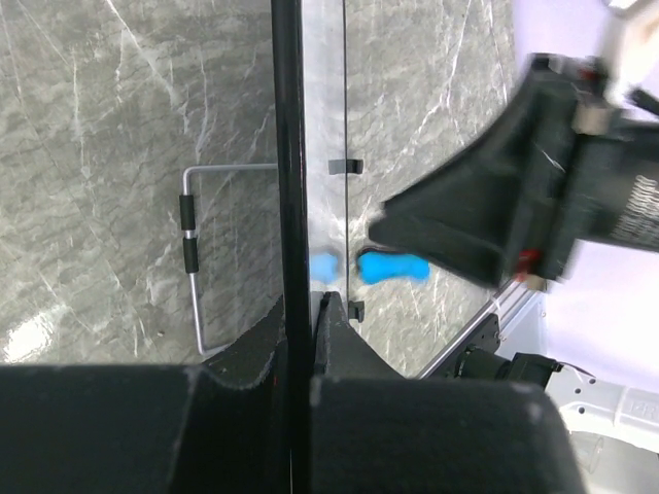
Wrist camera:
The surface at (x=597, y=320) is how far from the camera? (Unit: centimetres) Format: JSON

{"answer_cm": 74.0}

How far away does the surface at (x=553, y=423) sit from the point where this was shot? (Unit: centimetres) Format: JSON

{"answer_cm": 3.1}

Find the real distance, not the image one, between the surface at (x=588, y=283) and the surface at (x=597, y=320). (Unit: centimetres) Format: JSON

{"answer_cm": 8.0}

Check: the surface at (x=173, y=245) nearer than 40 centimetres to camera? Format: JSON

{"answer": true}

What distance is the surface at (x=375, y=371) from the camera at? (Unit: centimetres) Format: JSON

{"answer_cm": 7.7}

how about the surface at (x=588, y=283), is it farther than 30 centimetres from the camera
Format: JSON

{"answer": true}

